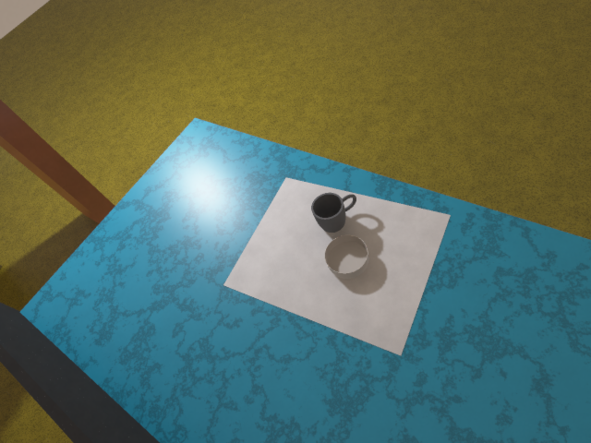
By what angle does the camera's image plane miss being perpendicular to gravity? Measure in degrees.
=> ~37 degrees.
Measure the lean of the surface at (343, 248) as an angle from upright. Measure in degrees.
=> ~89 degrees.
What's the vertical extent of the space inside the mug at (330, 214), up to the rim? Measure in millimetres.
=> ~74 mm.
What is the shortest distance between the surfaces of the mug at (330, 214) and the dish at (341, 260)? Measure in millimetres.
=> ~32 mm.
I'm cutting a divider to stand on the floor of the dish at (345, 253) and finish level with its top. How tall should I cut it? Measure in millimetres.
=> ~28 mm.
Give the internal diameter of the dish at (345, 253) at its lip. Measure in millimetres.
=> ~104 mm.
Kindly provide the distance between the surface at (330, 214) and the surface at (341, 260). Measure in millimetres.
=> ~149 mm.
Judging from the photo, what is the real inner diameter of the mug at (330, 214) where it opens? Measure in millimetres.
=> ~73 mm.
